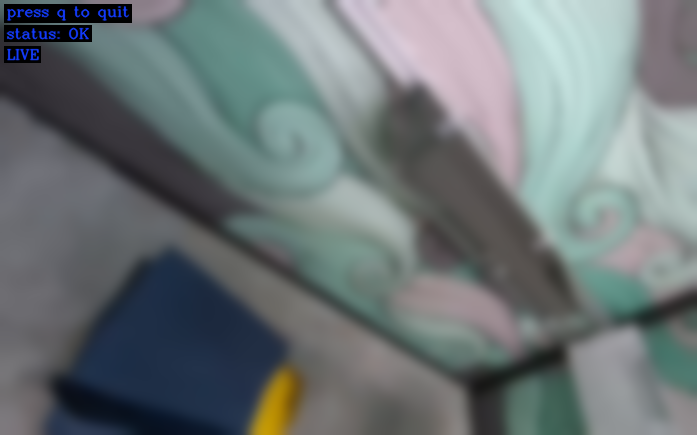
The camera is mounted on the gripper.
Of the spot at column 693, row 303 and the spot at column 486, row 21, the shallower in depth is the spot at column 486, row 21.
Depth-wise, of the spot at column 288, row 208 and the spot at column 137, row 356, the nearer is the spot at column 137, row 356.
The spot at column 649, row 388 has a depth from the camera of 687 mm.
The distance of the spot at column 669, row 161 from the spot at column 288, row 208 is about 621 mm.
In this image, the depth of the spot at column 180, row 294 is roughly 508 mm.
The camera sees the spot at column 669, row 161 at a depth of 584 mm.
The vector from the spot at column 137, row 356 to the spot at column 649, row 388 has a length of 860 mm.
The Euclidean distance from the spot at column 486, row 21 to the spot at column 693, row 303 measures 732 mm.
